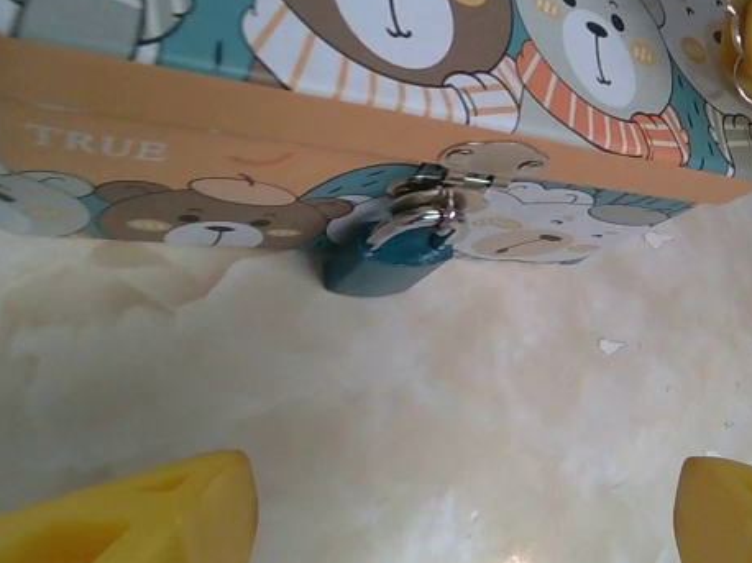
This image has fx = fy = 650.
Input: If the robot picked up the orange cartoon box near (x=210, y=50), would it need to carry it left or right to reach the padlock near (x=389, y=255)?
Output: right
Input: Is the padlock down or up from the orange cartoon box near (x=210, y=50), going by the image?
Output: down
Input: Thinking about the orange cartoon box near (x=210, y=50), would the padlock need to go farther away from the camera or closer to the camera to end up in the same spot?
Output: closer
